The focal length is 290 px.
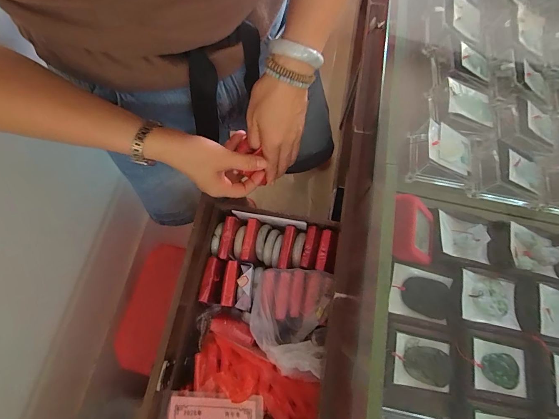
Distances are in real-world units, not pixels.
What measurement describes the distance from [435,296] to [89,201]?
64.2cm

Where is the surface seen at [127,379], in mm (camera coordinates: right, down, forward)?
(-422, 471, 828)

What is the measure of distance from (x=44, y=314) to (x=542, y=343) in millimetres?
748

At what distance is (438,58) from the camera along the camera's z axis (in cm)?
45.3

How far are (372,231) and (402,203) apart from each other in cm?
4.9

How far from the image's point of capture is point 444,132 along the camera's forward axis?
0.379 metres

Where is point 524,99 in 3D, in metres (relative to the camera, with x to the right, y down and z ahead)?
(0.341, -0.154, 0.413)

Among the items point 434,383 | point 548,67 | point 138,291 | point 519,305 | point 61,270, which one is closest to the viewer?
point 434,383

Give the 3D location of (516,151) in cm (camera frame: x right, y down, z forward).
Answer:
(31.2, -7.7, 39.4)

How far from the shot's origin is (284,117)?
1.160ft

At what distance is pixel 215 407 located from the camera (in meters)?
0.459

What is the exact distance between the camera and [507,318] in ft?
1.141

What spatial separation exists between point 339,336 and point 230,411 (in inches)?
8.19

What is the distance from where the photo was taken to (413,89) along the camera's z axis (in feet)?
1.561

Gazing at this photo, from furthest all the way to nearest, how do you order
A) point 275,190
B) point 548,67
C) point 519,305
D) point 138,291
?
point 275,190 > point 138,291 > point 548,67 > point 519,305

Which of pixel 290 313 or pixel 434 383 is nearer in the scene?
pixel 434 383

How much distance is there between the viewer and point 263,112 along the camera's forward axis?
350 mm

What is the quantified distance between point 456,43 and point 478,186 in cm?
21.4

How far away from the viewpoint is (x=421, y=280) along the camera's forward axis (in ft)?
1.139

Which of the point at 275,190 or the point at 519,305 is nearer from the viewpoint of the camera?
the point at 519,305

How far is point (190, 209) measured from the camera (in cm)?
68.9

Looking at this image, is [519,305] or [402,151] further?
[402,151]

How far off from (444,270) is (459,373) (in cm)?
10.7
